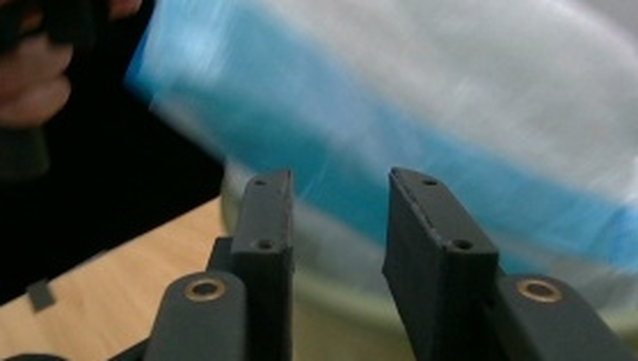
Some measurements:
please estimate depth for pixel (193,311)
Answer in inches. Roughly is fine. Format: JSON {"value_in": 3}
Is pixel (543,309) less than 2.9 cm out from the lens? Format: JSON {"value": false}
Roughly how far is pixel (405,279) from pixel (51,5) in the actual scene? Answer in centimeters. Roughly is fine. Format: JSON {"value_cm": 16}
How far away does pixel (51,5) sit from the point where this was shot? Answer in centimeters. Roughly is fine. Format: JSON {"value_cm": 17}
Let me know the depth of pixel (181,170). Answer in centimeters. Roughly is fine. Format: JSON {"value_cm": 144}
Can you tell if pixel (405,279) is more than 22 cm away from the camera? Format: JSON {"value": false}
